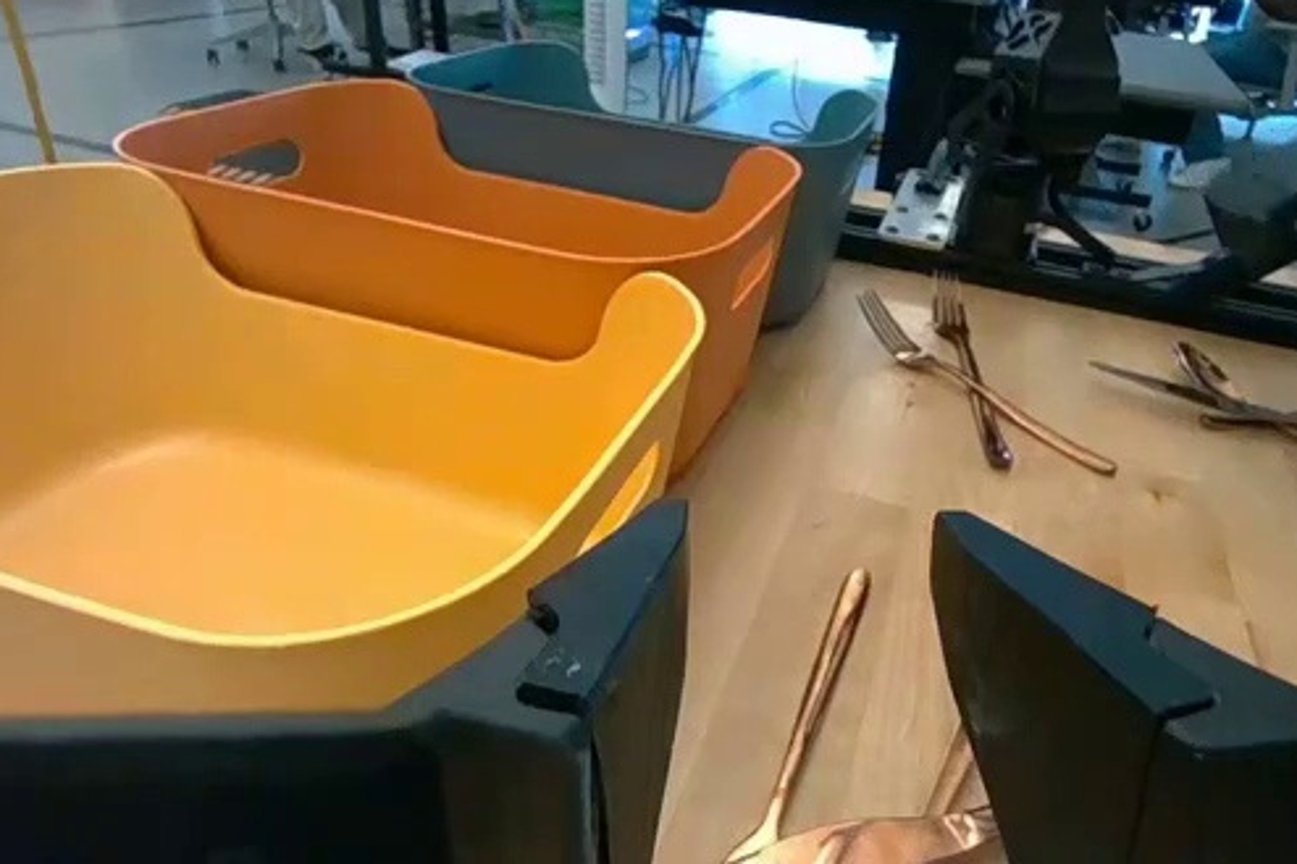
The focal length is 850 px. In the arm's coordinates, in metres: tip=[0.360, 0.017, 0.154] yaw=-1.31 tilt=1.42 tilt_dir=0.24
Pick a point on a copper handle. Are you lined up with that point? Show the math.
Copper handle: pixel (817, 684)
Where the gripper would land if lowered straight down: below the image
Offset right in the image: about 0.026 m
Offset up in the image: about 0.124 m
Image right, in the arm's axes = (cos(yaw), sin(yaw)) = (cos(-1.31), sin(-1.31)) = (0.258, -0.966)
Image up, in the arm's axes = (-sin(yaw), cos(yaw)) = (0.966, 0.258)
Move = offset right * image right + offset up * image up = 0.026 * (0.258, -0.966) + 0.124 * (0.966, 0.258) = (0.126, 0.007) m
Target = tip + move = (0.360, 0.017) + (0.126, 0.007) = (0.486, 0.024) m
Length of the move = sqrt(0.126^2 + 0.007^2) = 0.126 m
Lined up (within 0.02 m)? 0.126 >= 0.02, so no
